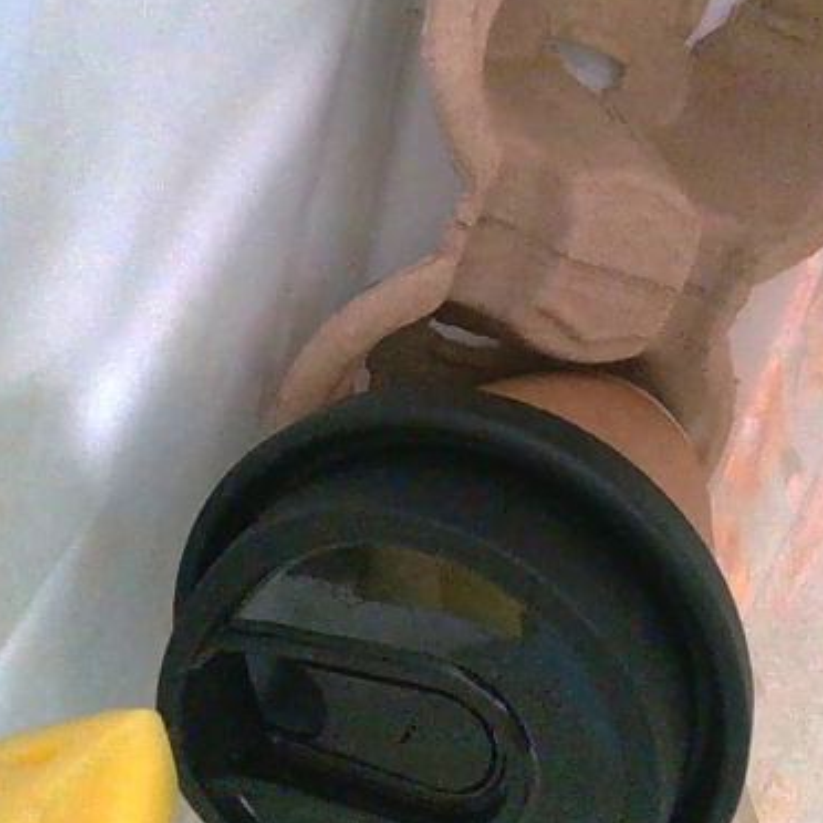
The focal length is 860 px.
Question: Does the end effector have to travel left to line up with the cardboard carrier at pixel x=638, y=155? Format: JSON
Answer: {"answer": false}

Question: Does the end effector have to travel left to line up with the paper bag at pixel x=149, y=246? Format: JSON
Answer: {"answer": true}

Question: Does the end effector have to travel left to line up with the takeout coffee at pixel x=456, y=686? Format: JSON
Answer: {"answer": true}

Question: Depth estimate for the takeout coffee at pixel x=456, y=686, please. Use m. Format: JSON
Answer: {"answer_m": 0.108}

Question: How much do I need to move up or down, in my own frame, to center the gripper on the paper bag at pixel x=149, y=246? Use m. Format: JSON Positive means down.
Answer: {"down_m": -0.020}

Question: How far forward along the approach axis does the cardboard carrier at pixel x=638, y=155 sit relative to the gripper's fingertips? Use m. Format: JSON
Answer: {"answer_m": 0.099}

